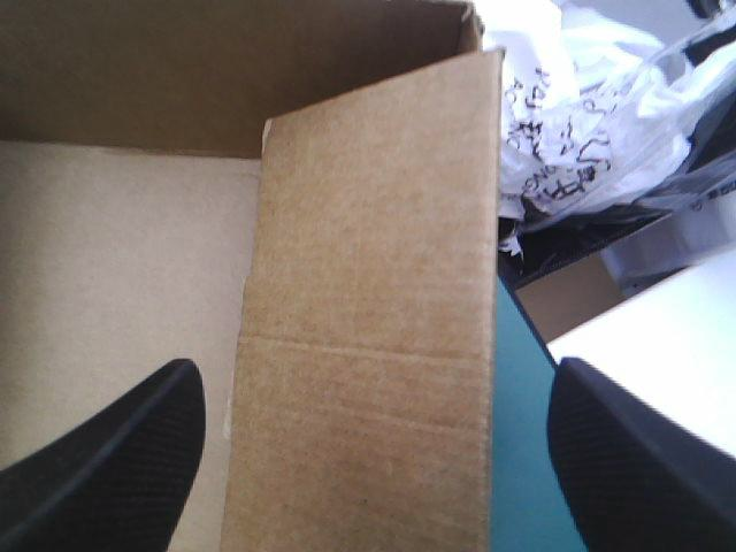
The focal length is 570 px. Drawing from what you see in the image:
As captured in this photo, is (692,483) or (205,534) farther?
(205,534)

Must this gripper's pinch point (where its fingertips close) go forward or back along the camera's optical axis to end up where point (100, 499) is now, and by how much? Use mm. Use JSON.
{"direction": "back", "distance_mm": 43}

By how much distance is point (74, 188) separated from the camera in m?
0.274

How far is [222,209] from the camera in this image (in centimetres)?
26.8

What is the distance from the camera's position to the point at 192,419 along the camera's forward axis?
11.5 cm

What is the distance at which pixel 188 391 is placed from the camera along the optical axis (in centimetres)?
11.1

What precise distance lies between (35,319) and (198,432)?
18.7 cm

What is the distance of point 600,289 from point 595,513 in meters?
0.265

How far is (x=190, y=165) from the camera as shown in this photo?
0.272 m

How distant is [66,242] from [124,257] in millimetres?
30

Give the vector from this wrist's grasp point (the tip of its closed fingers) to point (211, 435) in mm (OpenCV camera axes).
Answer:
(-69, 48, 125)

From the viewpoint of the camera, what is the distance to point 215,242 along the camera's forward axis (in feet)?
0.869

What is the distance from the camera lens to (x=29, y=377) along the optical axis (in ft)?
0.847

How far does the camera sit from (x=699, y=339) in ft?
1.061

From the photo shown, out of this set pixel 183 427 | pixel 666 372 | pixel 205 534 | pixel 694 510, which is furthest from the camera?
pixel 666 372

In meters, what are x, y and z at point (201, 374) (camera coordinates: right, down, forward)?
(-0.073, 0.055, 0.252)

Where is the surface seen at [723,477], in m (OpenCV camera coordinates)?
(0.047, 0.030, 0.076)

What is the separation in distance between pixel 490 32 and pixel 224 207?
0.152 meters

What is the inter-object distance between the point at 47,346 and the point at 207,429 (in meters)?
0.084

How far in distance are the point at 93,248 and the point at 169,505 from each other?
0.633 feet

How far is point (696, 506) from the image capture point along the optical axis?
0.233 feet

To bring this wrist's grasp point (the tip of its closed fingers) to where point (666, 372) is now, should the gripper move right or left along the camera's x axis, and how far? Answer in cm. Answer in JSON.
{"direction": "right", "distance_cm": 16.6}

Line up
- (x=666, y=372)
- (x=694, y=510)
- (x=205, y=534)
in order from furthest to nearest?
(x=666, y=372) → (x=205, y=534) → (x=694, y=510)

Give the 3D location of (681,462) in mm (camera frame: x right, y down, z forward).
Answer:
(44, 30, 80)

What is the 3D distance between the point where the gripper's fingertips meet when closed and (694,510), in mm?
64

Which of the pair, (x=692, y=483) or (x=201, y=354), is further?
(x=201, y=354)

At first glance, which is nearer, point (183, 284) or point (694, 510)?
point (694, 510)
